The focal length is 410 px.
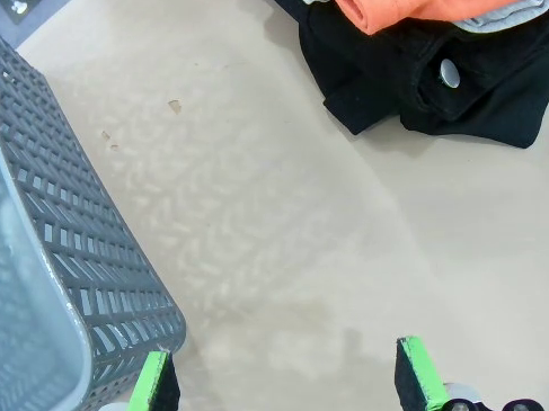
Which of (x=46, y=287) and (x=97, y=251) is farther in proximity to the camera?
(x=46, y=287)

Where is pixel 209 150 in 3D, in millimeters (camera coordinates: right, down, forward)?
(-45, -38, 275)

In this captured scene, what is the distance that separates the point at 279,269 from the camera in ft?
0.825

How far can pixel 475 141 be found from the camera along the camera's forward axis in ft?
0.815

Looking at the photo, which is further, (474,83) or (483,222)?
(483,222)

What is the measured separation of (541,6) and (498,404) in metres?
0.236

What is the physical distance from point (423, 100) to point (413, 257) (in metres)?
0.098

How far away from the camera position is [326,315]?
9.51 inches

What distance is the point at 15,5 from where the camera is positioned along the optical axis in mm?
1557

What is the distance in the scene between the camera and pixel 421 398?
9.9 cm

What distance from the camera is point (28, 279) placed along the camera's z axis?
0.894 ft

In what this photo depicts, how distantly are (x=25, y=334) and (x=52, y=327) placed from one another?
3.1cm

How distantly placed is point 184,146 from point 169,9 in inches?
5.12

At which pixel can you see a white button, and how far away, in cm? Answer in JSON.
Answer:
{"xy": [448, 71], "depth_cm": 19.1}

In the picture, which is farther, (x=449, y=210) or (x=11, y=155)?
(x=449, y=210)

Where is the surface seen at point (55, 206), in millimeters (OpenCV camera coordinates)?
(-108, 0, 182)

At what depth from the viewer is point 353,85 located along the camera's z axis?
0.237 metres

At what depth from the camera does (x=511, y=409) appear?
0.082 metres
